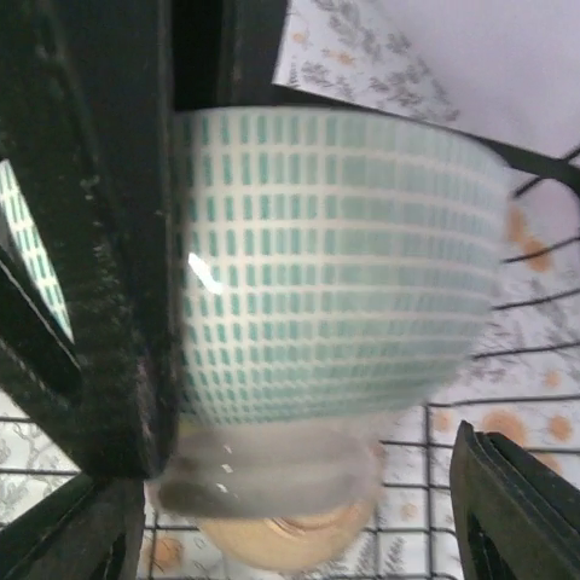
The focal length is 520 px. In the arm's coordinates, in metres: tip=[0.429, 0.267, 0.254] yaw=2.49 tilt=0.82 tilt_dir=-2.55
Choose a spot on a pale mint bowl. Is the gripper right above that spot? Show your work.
Pale mint bowl: pixel (340, 210)
Spot straight below the gripper: (294, 479)
Error right in the picture ~ -0.005 m (measured parallel to the ground, though from here the point appears right of the landing spot)
Error up in the picture ~ 0.036 m
Picture right, in the arm's axes = (cos(yaw), sin(yaw)) = (cos(2.49), sin(2.49)) = (-0.795, 0.606)
Picture up, in the arm's axes = (-sin(yaw), cos(yaw)) = (-0.606, -0.795)
Move = error right * picture right + error up * picture up = -0.005 * (-0.795, 0.606) + 0.036 * (-0.606, -0.795) = (-0.018, -0.032) m
New position = tip + move = (0.429, 0.267) + (-0.018, -0.032) = (0.411, 0.235) m
Length of the move = sqrt((-0.018)**2 + (-0.032)**2) = 0.037 m
Lined up (within 0.02 m)? 0.037 >= 0.02, so no
